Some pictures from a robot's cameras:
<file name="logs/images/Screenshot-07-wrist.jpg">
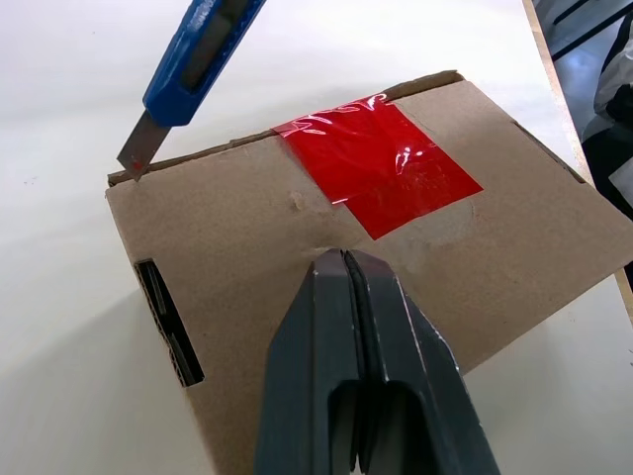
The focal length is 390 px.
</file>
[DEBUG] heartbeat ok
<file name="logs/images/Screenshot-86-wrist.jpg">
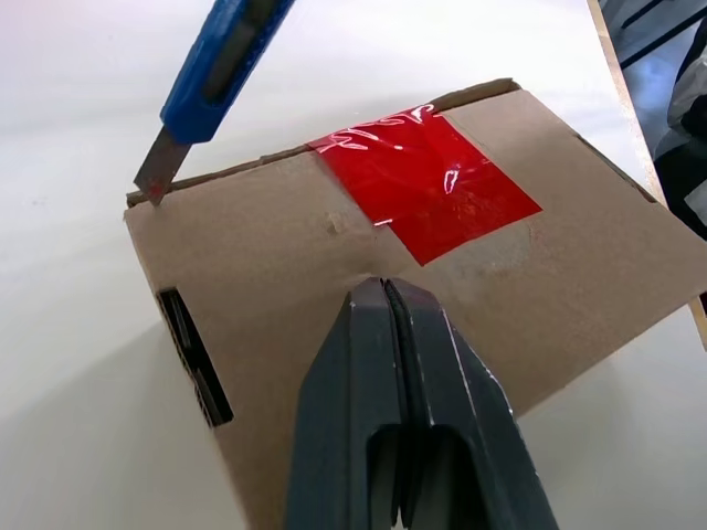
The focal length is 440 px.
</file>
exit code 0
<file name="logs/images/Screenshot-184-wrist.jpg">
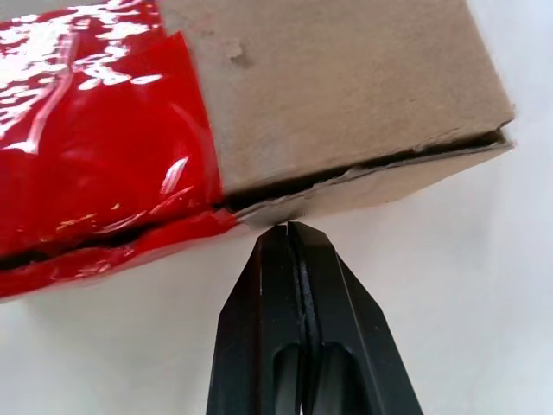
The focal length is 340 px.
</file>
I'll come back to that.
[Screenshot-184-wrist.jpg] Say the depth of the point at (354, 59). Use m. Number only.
0.070
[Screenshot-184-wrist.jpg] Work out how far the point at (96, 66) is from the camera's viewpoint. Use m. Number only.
0.074
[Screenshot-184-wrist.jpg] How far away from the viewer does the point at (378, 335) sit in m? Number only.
0.060
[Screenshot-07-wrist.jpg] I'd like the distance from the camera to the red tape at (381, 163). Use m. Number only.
0.124
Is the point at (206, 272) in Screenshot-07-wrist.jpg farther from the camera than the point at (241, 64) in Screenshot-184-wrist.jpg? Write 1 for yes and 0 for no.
1
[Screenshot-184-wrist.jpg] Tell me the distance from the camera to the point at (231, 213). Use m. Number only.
0.068
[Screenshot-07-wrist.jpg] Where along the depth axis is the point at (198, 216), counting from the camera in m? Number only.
0.106
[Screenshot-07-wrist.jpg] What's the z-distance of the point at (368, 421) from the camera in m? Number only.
0.063
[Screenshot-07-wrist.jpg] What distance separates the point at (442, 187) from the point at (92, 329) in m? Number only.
0.125
